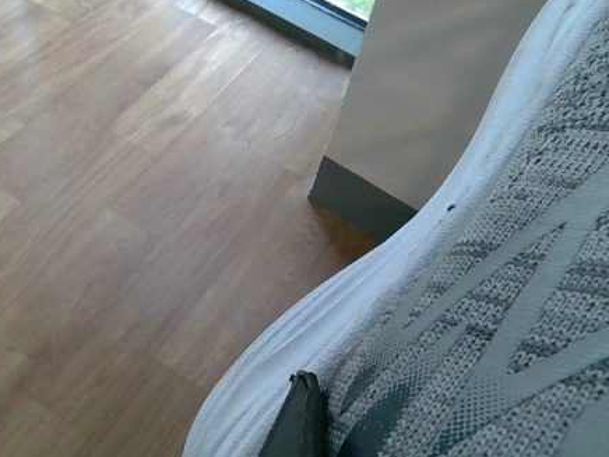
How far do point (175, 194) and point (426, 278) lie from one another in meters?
0.801

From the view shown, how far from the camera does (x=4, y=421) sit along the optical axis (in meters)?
0.628

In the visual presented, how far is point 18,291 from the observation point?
2.390 ft

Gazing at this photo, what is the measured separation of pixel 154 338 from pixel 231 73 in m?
0.522

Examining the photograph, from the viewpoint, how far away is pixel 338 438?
0.250 feet

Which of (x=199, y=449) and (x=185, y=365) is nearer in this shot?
(x=199, y=449)

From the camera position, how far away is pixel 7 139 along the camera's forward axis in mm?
872

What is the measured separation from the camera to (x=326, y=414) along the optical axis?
8.1 cm

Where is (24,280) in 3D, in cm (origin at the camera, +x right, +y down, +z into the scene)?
(-38.5, 7.0, 74.0)

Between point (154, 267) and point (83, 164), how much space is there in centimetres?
22.3

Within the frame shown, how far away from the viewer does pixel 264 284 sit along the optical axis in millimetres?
797

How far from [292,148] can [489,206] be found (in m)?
0.852

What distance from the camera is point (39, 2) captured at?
1.042 m

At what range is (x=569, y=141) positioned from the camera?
0.099 meters

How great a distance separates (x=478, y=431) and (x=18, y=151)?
36.95 inches

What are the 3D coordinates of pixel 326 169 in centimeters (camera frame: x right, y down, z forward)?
(3.0, -8.2, 80.6)

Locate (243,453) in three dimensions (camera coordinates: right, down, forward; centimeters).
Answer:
(-1.1, 4.0, 9.7)

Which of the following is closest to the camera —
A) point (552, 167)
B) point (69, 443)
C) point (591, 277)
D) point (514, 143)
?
point (591, 277)

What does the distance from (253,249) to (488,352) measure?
0.765 m

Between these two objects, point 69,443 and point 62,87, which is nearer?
point 69,443

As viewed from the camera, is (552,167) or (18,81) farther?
(18,81)

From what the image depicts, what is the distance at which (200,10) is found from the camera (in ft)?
3.583

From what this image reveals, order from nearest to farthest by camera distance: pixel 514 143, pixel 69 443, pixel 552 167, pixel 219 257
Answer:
pixel 552 167
pixel 514 143
pixel 69 443
pixel 219 257
